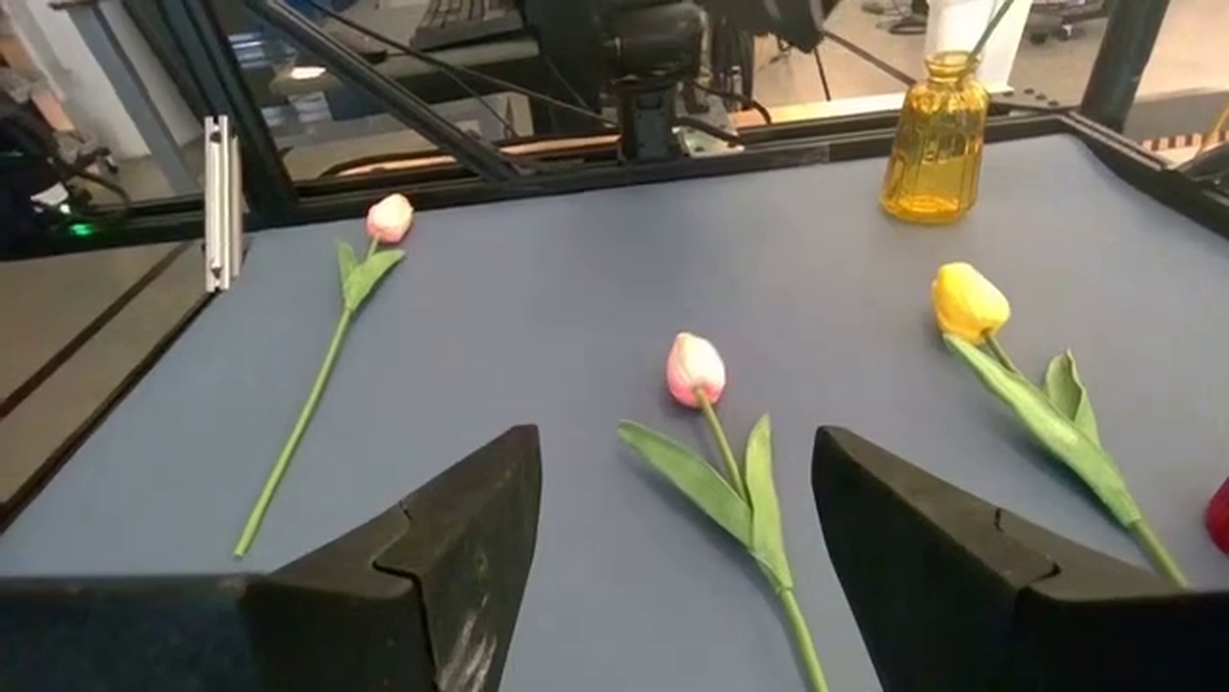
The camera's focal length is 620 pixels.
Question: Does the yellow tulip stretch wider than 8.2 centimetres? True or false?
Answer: false

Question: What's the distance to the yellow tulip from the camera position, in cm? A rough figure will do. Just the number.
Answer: 33

